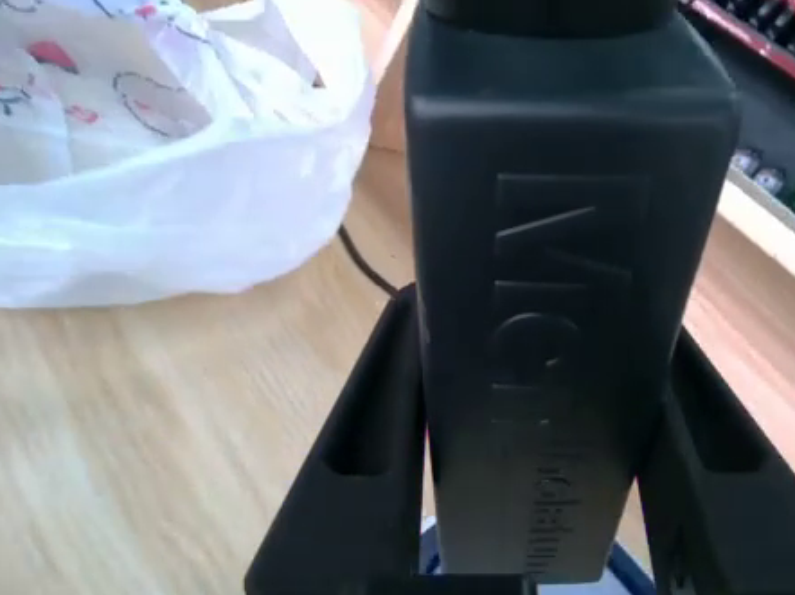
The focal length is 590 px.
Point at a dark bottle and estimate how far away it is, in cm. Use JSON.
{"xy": [589, 157], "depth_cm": 6.0}
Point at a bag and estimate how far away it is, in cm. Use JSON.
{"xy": [137, 132], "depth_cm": 37.6}
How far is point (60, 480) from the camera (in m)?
0.196
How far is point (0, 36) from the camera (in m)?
0.361
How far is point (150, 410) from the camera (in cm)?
23.2
